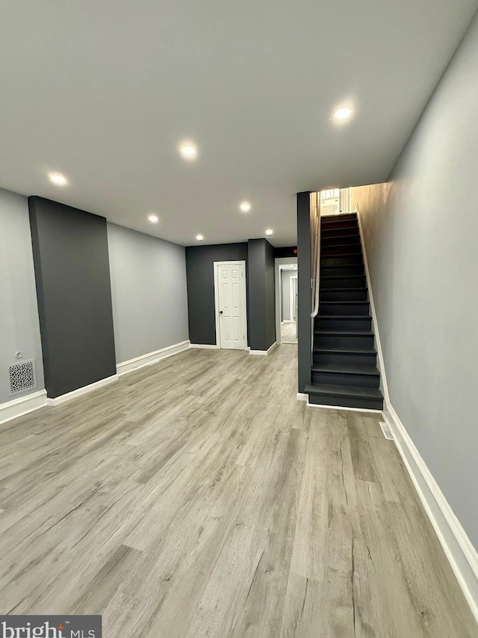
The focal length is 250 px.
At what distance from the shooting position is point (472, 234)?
1167 millimetres

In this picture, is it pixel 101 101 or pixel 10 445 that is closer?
pixel 101 101

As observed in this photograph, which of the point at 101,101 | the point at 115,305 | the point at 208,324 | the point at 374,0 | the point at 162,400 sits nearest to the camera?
the point at 374,0

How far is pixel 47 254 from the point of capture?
3.28 m

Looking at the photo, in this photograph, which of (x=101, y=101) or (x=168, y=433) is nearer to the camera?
(x=101, y=101)

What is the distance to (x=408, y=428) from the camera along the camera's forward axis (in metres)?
2.05

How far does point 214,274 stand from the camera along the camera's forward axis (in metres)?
6.29

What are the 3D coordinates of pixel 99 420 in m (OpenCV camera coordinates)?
(-1.57, 1.14, 2.90)

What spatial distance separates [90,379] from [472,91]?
15.5 feet

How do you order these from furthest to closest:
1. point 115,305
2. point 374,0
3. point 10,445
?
1. point 115,305
2. point 10,445
3. point 374,0

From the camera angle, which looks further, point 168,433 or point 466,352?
point 168,433

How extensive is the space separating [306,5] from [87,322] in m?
4.00

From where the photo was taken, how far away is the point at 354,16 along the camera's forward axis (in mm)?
1129

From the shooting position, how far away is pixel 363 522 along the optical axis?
149cm

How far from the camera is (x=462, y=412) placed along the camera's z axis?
125 cm

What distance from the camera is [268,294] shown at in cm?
588

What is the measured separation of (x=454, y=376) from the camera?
4.33ft

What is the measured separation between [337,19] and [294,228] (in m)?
3.69

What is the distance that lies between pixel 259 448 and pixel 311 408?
3.32ft

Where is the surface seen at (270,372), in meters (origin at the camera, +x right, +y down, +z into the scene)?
(0.56, 0.95, 4.55)

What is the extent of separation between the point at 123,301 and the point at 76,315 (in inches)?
40.2

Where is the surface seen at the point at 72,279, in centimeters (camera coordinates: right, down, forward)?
(-233, -56, 361)

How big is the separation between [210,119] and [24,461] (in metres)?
3.13
